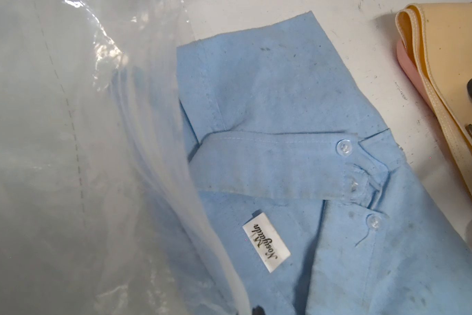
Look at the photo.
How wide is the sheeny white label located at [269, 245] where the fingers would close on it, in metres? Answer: around 0.017 metres
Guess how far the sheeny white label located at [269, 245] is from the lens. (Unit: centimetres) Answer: around 14.8 centimetres
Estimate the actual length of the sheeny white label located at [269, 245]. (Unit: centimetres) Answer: around 3.2 centimetres
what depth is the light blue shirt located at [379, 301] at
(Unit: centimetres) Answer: around 14.9 centimetres
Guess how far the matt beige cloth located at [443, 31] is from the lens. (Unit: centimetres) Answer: around 25.5 centimetres
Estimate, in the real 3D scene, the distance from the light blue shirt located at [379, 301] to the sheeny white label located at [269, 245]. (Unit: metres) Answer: around 0.079 metres
